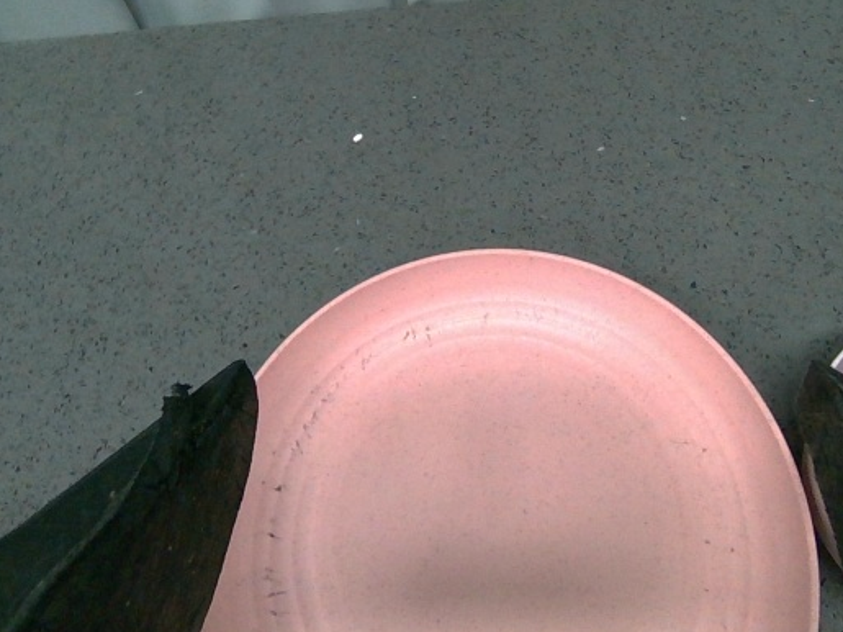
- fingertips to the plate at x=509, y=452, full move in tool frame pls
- right by 1.1 cm, down by 13.5 cm, forward by 11.6 cm
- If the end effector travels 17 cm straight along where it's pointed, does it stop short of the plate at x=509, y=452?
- no
